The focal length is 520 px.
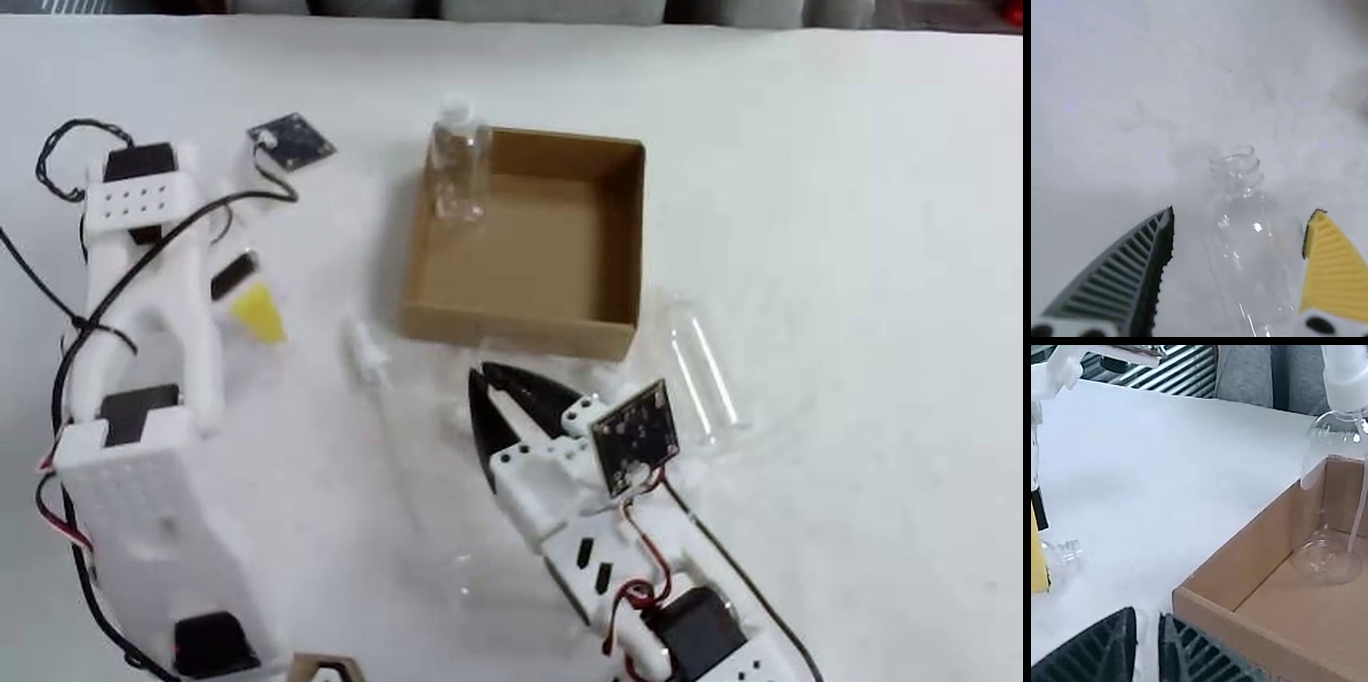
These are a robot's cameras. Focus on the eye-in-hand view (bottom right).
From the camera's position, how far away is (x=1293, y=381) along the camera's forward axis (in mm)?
534

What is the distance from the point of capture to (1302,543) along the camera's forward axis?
33.0cm

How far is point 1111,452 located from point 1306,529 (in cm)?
20.7

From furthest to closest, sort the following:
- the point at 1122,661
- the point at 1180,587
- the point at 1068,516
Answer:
1. the point at 1068,516
2. the point at 1180,587
3. the point at 1122,661

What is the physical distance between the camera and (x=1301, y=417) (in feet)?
1.667

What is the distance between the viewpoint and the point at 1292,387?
1.763 ft

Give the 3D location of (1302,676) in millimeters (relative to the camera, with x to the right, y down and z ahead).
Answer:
(41, 66, 207)

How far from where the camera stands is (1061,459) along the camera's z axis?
451 mm

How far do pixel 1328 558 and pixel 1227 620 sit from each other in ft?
0.390

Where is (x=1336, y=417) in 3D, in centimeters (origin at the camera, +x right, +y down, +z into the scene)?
(6.8, -4.7, 26.7)

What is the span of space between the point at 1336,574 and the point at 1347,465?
0.230ft

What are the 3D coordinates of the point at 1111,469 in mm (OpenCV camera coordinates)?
(-74, -37, 435)

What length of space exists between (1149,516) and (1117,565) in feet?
0.193

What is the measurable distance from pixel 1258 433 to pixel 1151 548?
0.190m

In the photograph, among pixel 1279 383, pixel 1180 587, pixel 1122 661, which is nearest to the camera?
pixel 1122 661

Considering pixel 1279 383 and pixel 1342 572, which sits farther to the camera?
pixel 1279 383

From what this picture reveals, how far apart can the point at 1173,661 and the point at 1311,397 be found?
44.9 cm

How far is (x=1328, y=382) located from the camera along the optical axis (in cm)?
25.5

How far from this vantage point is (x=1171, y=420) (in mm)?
511

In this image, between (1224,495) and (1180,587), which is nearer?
(1180,587)

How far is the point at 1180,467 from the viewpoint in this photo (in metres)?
0.437

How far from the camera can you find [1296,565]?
0.325 m
